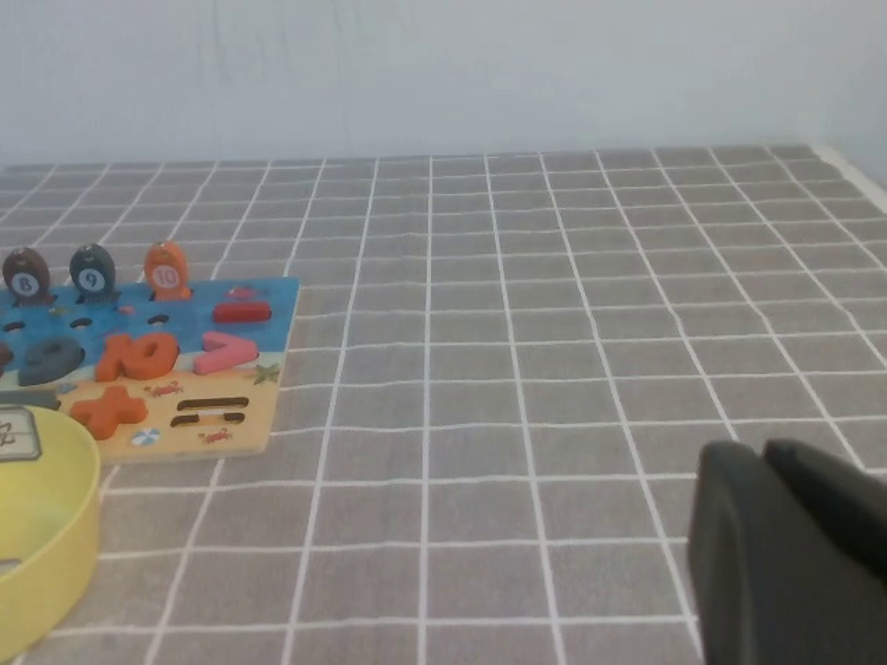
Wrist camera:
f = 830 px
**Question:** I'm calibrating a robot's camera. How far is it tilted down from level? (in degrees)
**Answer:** 31

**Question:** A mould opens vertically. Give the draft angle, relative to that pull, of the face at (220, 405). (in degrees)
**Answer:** 89

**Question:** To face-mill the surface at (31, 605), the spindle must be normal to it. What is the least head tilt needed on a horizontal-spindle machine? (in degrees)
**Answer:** 11

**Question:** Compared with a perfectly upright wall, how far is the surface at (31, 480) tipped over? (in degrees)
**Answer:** 24

